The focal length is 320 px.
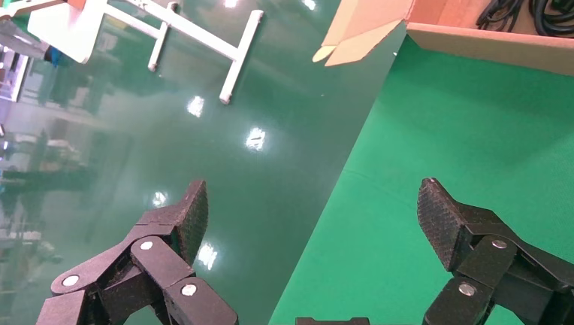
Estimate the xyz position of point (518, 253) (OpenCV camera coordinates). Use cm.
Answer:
(7.3, 2.9, 10.3)

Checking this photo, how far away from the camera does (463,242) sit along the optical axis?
0.116 meters

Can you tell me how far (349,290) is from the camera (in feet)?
0.952

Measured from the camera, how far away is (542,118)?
240 mm

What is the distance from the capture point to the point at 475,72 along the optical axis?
27.2cm

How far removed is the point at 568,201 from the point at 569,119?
0.189 ft

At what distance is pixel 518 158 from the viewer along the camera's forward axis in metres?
0.242

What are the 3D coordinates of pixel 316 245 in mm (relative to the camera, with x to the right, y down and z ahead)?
(29, 82, 315)

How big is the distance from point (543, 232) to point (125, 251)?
0.854 ft

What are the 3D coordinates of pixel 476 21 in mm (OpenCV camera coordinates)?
(166, -123, 289)

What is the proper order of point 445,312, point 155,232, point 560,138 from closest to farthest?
1. point 445,312
2. point 155,232
3. point 560,138

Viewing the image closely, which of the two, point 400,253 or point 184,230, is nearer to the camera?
point 184,230

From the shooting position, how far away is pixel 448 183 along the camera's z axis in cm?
26.4

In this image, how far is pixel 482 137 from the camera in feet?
0.848

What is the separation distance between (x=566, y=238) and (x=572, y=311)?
0.178m

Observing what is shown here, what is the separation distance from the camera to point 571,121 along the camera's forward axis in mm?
230

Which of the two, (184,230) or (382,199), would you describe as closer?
(184,230)

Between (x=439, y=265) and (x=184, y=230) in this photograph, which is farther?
(x=439, y=265)

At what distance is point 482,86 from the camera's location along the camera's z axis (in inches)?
10.48

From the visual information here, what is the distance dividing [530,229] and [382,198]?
0.106m

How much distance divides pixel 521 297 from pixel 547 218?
0.170 meters

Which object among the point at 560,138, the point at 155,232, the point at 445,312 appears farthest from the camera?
the point at 560,138

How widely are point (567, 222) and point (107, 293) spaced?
0.271m
